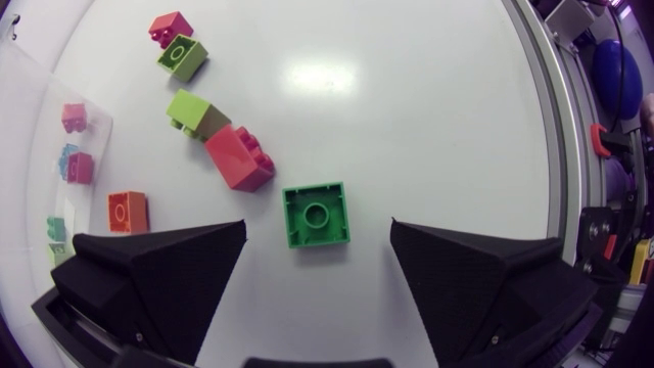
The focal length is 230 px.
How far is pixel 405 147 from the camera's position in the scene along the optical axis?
140 millimetres

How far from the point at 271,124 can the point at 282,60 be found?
51 mm

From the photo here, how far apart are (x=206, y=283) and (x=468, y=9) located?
0.955ft

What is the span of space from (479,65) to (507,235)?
0.137 meters

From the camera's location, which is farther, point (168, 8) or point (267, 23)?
point (168, 8)

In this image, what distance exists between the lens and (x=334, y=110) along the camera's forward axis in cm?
14.7

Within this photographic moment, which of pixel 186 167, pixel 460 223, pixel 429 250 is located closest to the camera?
pixel 429 250

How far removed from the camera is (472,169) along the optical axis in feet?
0.439

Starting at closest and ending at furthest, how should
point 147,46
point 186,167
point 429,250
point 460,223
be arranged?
point 429,250 < point 460,223 < point 186,167 < point 147,46

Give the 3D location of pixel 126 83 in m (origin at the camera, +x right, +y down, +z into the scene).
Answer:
(-0.204, -0.089, 0.172)

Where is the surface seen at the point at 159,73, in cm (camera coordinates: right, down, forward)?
(-14.8, -8.8, 16.8)

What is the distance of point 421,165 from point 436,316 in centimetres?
9.7

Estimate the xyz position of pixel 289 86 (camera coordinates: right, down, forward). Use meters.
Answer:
(-0.019, -0.056, 0.153)

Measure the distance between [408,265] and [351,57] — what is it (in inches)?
5.45

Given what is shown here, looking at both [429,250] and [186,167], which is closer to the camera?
[429,250]

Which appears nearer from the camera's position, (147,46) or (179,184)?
(179,184)

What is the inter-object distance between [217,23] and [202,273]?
20.8 centimetres

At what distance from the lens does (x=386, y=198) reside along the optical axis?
136 millimetres

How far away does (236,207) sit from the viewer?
5.59 inches

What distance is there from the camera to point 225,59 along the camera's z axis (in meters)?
0.162

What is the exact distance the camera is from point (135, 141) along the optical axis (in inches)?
6.23

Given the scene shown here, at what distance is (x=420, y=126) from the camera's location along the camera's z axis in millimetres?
141

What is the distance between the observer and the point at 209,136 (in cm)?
13.6
